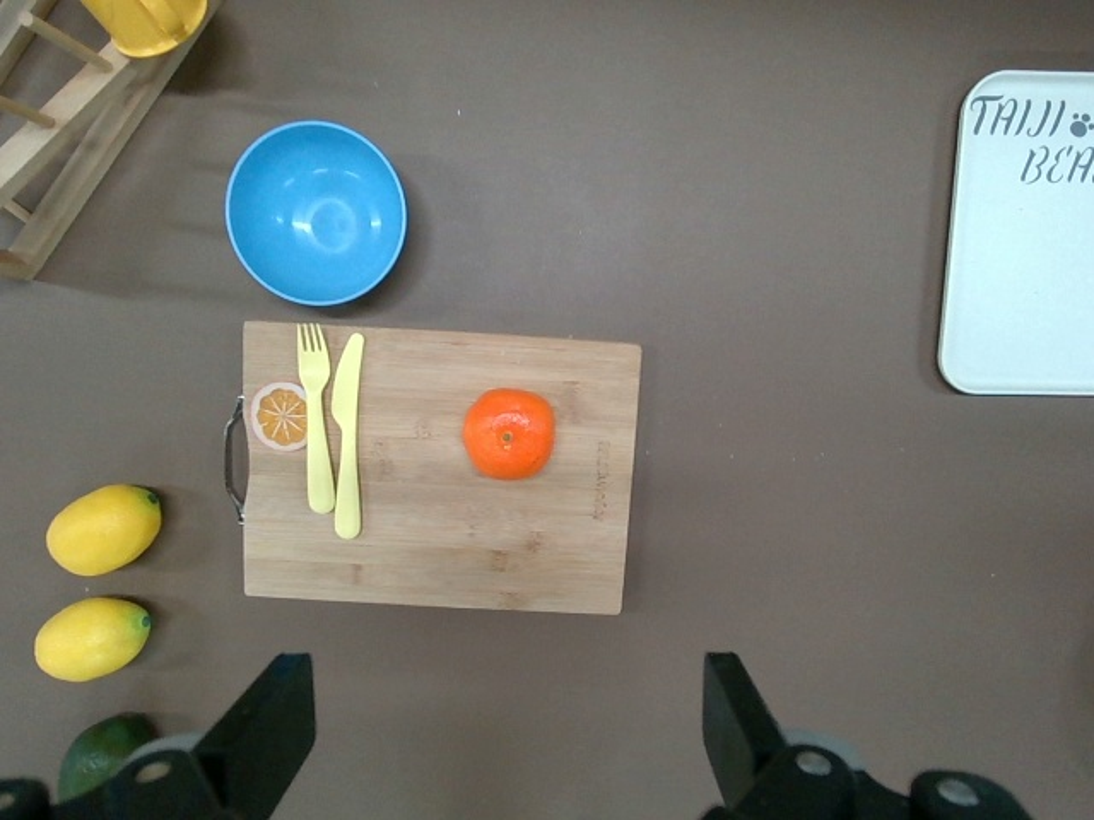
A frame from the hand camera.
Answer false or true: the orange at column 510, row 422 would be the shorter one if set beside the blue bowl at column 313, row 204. True
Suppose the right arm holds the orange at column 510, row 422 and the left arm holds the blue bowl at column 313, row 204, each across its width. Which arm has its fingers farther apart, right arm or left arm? Left arm
